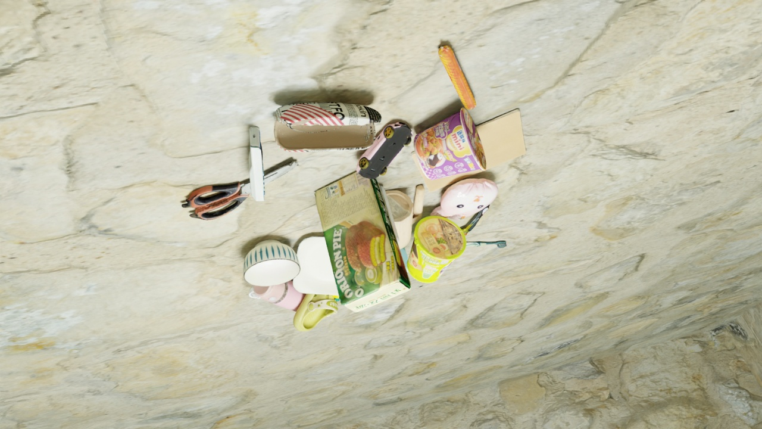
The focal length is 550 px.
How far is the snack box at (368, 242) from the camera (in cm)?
97.9
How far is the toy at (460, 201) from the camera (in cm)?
115.3
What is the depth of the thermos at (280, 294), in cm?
130.2
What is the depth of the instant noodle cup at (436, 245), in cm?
116.8
